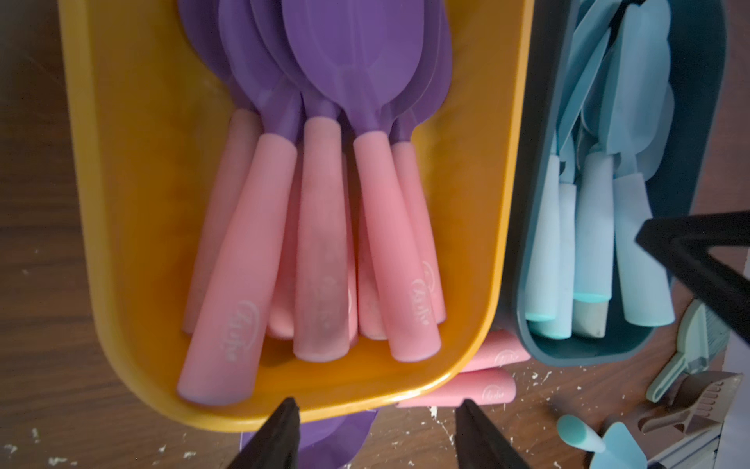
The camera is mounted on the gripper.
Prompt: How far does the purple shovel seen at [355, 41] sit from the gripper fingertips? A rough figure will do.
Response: 14 cm

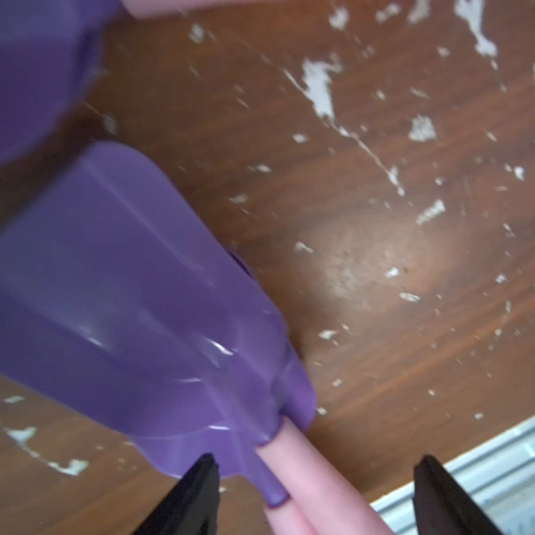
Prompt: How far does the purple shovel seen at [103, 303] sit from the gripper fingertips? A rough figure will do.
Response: 8 cm

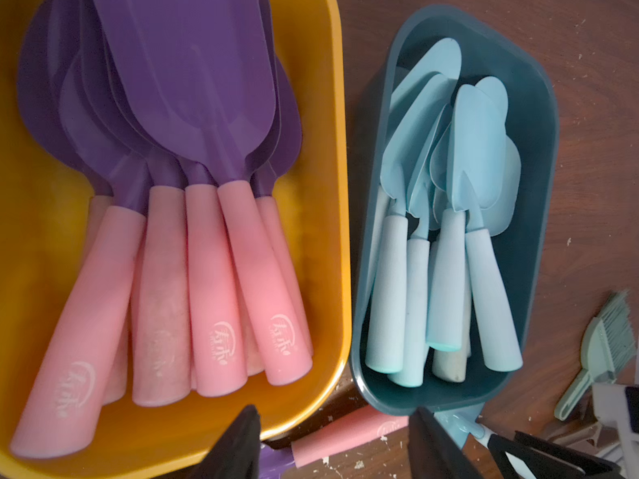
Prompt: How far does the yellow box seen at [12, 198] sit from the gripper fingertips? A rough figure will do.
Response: 17 cm

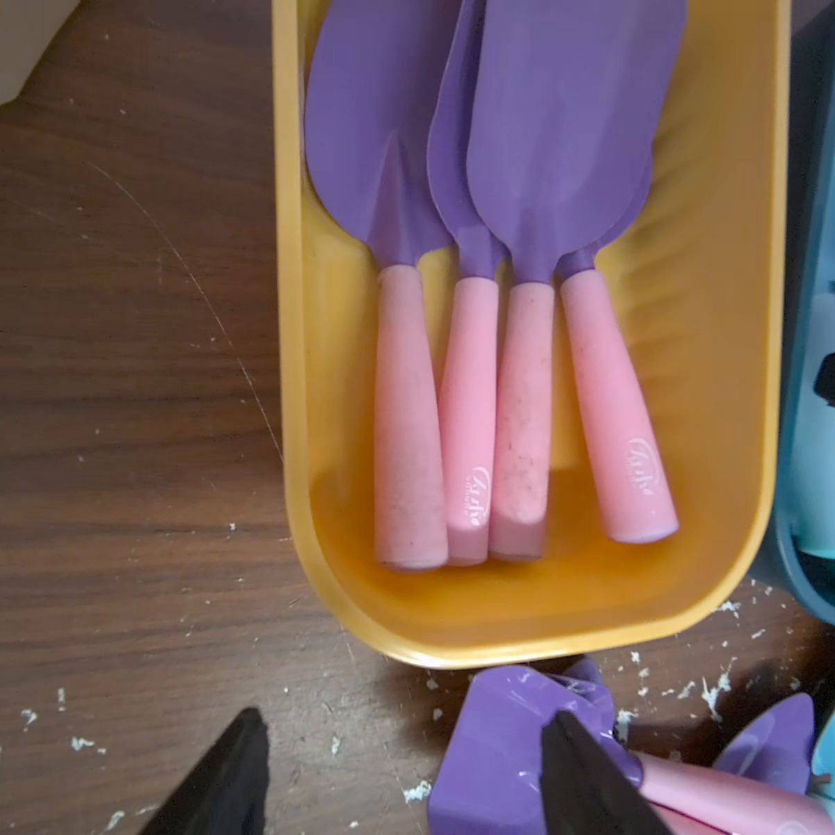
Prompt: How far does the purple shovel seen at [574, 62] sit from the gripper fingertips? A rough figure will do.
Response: 21 cm

